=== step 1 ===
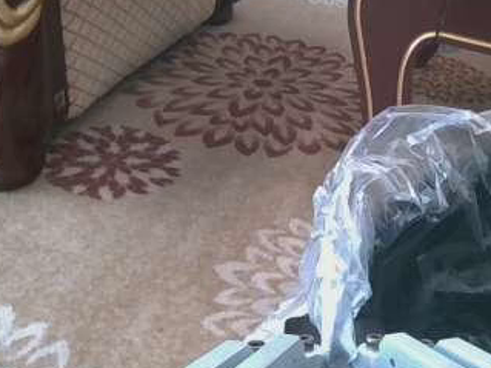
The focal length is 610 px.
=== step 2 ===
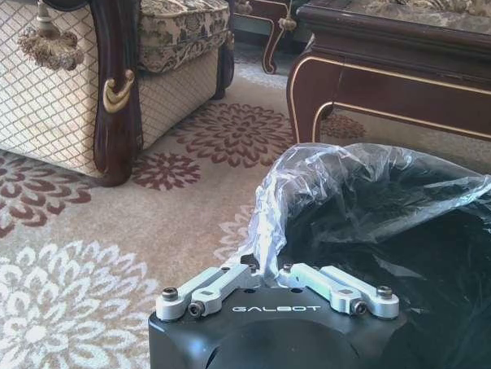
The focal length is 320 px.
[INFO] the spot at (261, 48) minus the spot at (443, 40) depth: 1.97 m.
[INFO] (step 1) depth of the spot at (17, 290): 0.75 m.
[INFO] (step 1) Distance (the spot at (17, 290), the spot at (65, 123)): 0.40 m.
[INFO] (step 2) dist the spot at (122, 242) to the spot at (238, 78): 1.39 m.
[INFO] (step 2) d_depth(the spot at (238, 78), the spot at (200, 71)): 0.64 m.
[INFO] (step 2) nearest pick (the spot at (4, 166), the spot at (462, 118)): The spot at (462, 118).
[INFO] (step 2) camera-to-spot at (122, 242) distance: 0.74 m.
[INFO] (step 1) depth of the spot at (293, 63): 1.40 m.
